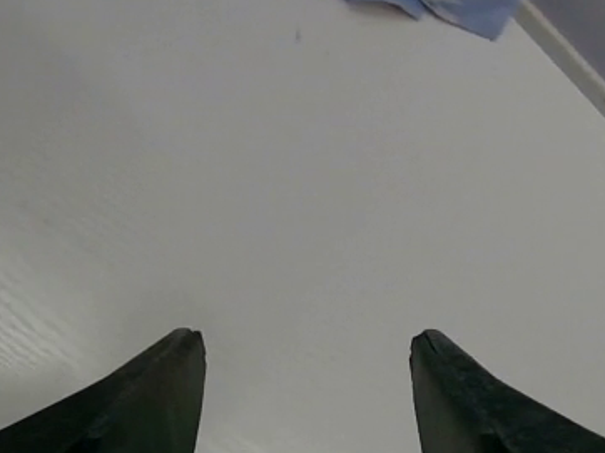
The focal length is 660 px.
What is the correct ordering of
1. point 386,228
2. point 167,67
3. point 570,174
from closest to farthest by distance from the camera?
point 167,67 < point 386,228 < point 570,174

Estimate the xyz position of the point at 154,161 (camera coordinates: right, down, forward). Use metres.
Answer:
(-0.071, -0.031, 0.321)

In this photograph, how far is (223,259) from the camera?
0.323m

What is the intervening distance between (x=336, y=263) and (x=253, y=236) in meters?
0.047

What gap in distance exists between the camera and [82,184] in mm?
304

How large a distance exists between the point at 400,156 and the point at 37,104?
0.194 m

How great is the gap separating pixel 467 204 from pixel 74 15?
0.237 meters

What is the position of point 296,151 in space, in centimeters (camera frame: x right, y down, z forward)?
(-0.3, -4.0, 35.6)

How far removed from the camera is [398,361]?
0.346 metres

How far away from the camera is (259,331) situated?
32.1 cm

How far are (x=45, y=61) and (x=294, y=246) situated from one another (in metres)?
0.146

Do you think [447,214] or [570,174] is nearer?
[447,214]

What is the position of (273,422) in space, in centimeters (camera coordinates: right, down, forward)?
(-1.4, 9.4, 31.0)

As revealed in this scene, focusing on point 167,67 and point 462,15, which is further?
point 462,15

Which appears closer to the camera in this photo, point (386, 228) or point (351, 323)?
point (351, 323)

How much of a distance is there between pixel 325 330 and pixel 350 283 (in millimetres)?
30

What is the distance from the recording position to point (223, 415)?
303 mm

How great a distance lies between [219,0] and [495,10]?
179 mm

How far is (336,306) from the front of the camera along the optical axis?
340 mm

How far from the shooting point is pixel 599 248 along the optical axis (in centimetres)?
43.6

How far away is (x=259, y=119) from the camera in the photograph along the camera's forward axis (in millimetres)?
351

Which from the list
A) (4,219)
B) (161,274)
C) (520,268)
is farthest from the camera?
(520,268)

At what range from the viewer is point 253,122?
0.349m
